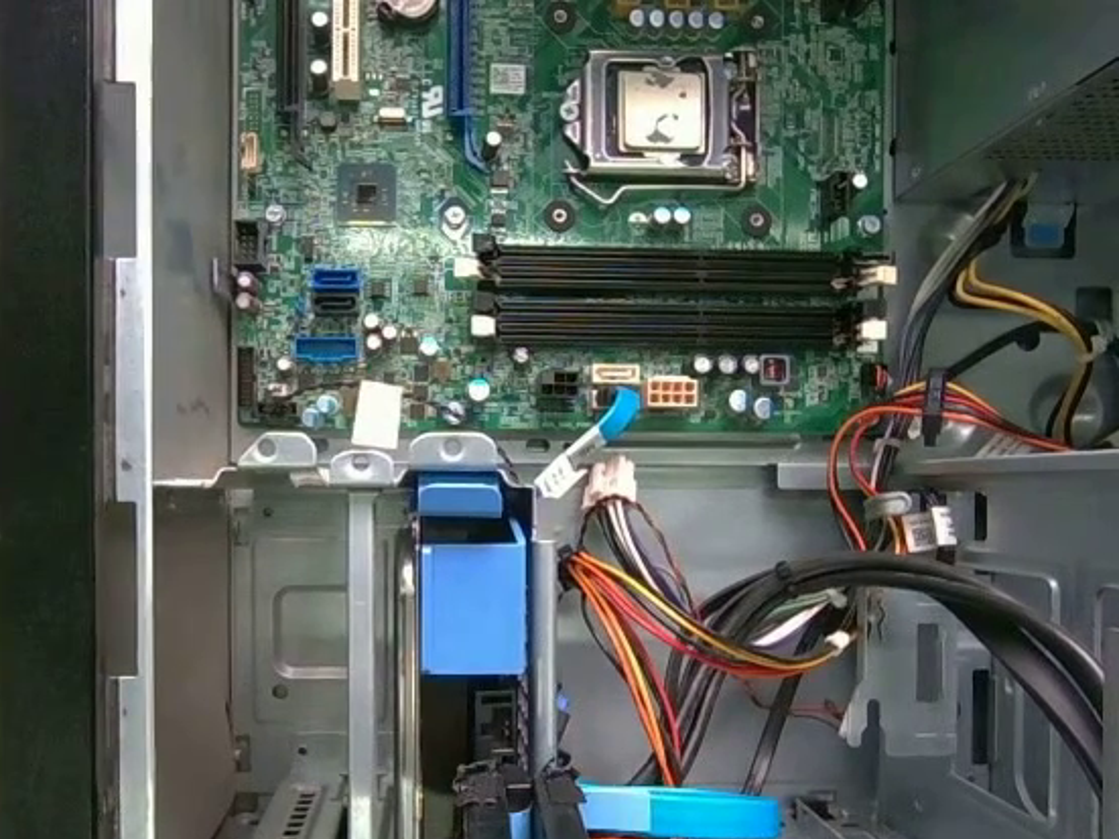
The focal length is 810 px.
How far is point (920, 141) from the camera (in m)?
0.303
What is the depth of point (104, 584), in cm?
14.4
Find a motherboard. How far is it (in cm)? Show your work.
Pixel: (516, 208)
Edge pixels: (236, 217), (884, 217)
Size in pixels = 884 − 236 = 648 px
Actual size ≈ 24.9 cm
Distance = focal length × actual size ÷ size in pixels = 810 × 24.9 ÷ 648 = 31.1 cm
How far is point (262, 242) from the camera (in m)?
0.297
